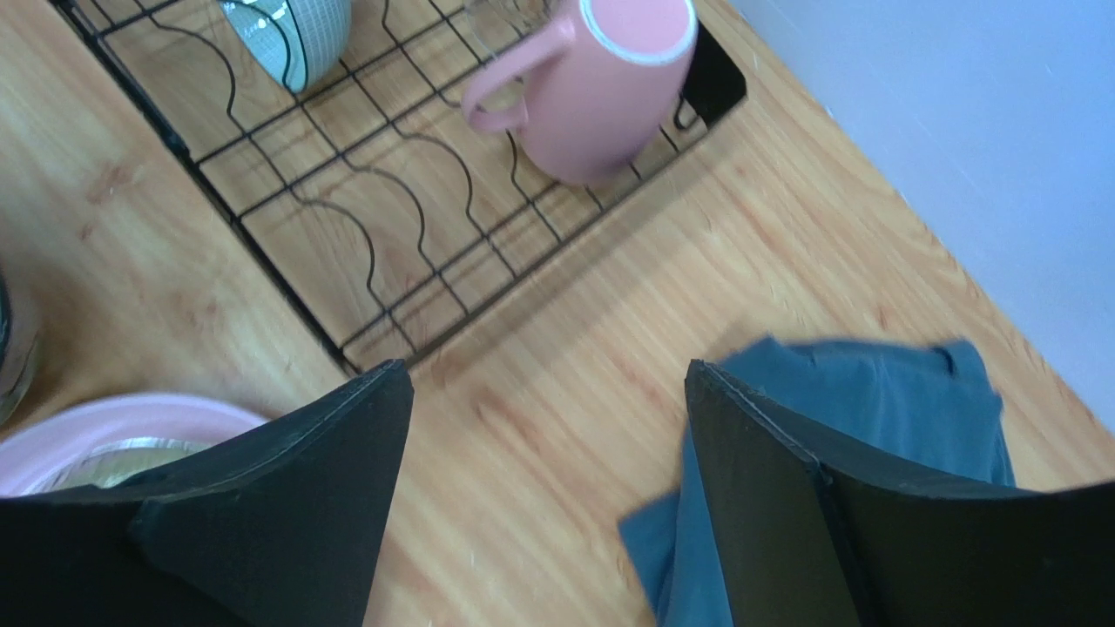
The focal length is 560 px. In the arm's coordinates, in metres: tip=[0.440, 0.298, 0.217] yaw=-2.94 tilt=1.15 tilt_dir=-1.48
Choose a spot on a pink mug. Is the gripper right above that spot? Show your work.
Pink mug: pixel (605, 78)
Spot straight below the gripper: (472, 421)
Gap right in the image ≈ 0.047 m
Gap up in the image ≈ 0.156 m
Image right, in the arm's axes = (cos(yaw), sin(yaw)) = (cos(-2.94), sin(-2.94)) = (-0.980, -0.200)
Image up, in the arm's axes = (-sin(yaw), cos(yaw)) = (0.200, -0.980)
Move = gap right × image right + gap up × image up = 0.047 × (-0.980, -0.200) + 0.156 × (0.200, -0.980) = (-0.015, -0.162) m
Goal = tip + move = (0.440, 0.298) + (-0.015, -0.162) = (0.425, 0.136) m
Length of the move = √((-0.015)² + (-0.162)²) = 0.163 m
Lined up (within 0.02 m)? 0.163 ≥ 0.02, so no
